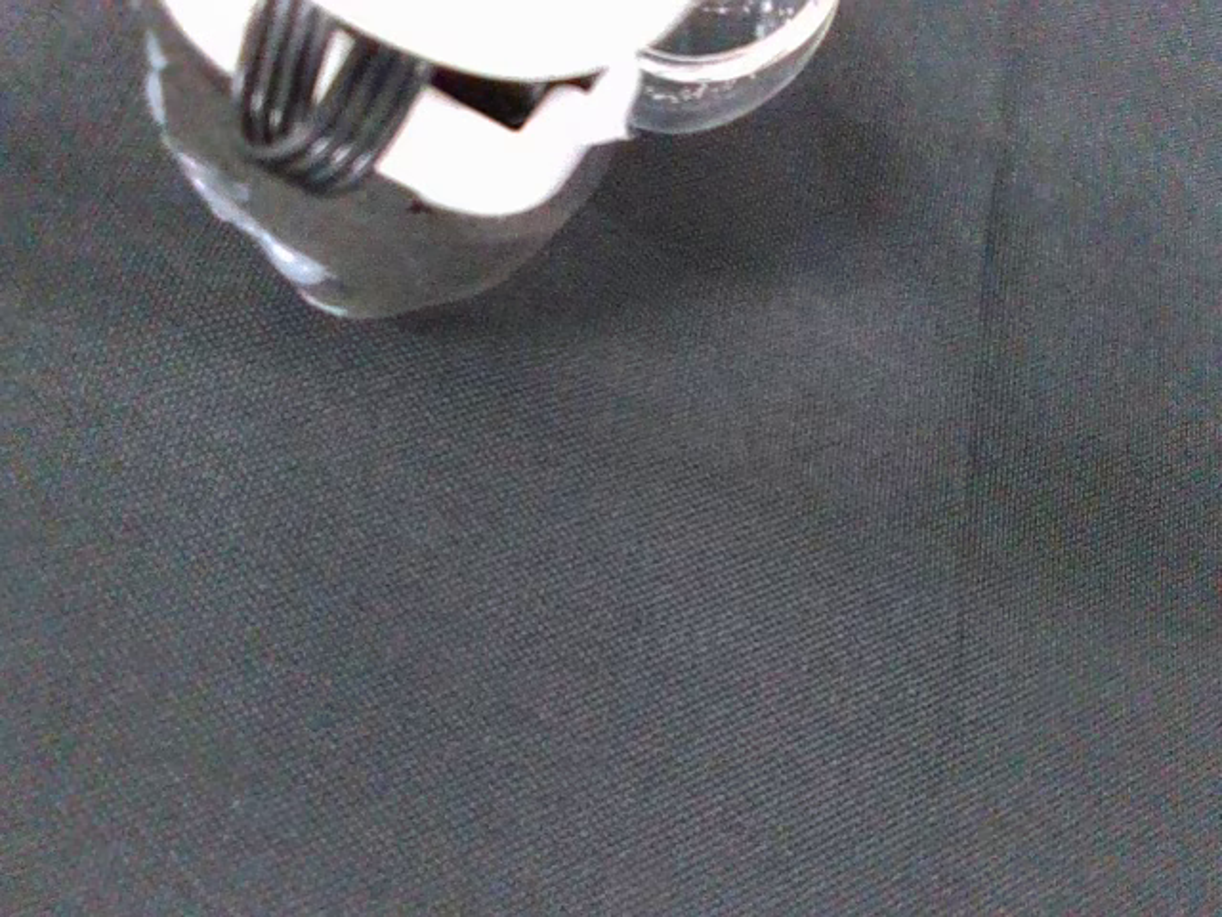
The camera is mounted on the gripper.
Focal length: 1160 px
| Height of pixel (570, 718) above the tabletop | 0.0 cm |
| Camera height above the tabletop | 12.0 cm |
